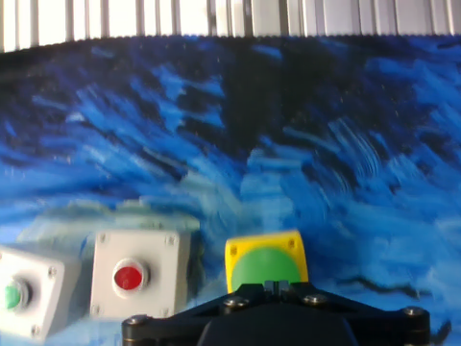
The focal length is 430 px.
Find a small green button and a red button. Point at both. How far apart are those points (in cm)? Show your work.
Small green button: at (265, 264), depth ≈ 35.9 cm
Red button: at (129, 275), depth ≈ 35.3 cm
Offset across the image ≈ 11.0 cm
Depth offset = 35.9 - 35.3 = 0.6 cm
Straight-line distance = √(offset across the image² + depth offset²) = √(11.0² + 0.6²) = 11.0 cm
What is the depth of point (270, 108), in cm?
45.6
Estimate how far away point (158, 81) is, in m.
0.462
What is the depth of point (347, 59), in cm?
45.9
